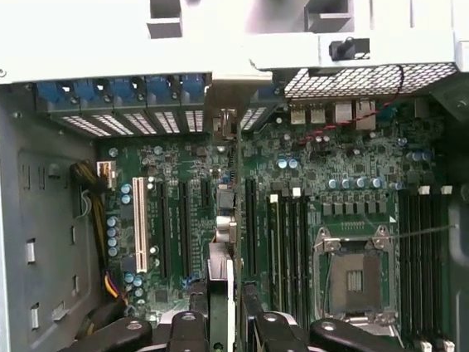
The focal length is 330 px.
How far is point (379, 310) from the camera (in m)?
0.30
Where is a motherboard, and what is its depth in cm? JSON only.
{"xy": [340, 202], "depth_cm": 30.4}
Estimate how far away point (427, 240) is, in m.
0.30
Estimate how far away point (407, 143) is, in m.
0.30
